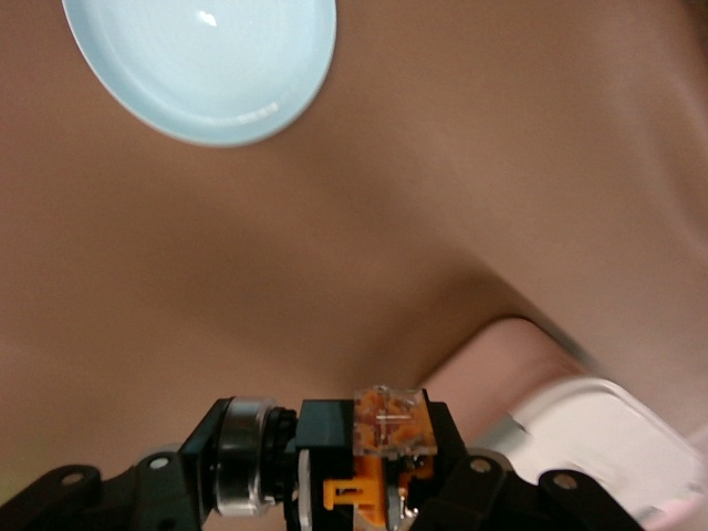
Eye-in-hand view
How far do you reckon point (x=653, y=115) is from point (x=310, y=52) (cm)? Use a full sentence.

The vector from point (x=653, y=115) to point (x=310, y=52) has a length of 35.0 centimeters.

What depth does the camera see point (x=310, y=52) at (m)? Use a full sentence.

In camera coordinates, point (x=310, y=52) has a depth of 0.338 meters.

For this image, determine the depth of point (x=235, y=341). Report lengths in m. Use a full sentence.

The distance from the camera to point (x=235, y=341) is 0.475 meters.

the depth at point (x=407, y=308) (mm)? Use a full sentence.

Along the camera's viewing axis, point (x=407, y=308) is 497 millimeters out.

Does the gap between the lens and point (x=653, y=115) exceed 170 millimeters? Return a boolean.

true

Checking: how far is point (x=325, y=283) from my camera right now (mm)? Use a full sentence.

In this image, the depth of point (x=325, y=283) is roughly 459 millimeters.

